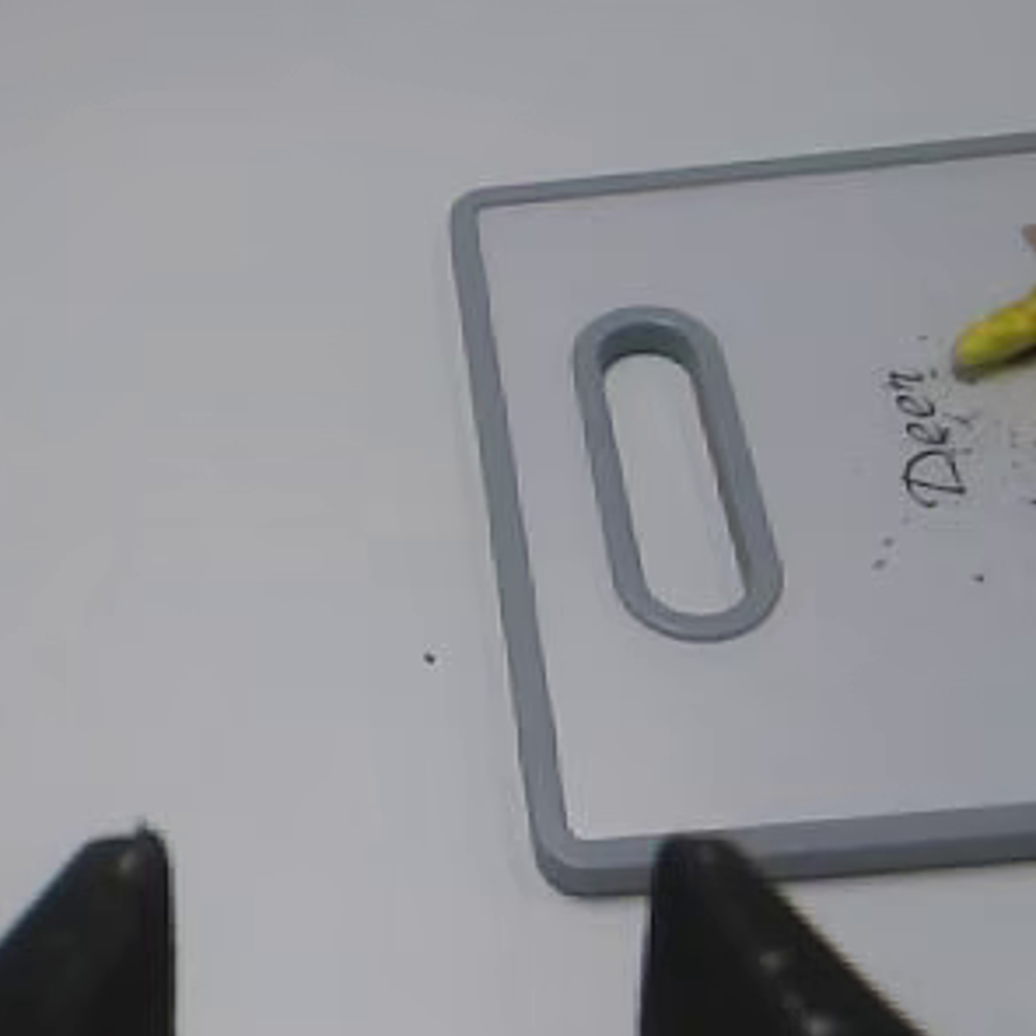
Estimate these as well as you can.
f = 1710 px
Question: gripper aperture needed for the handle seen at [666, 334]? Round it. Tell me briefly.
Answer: The handle seen at [666, 334] is approximately 4 centimeters in width.

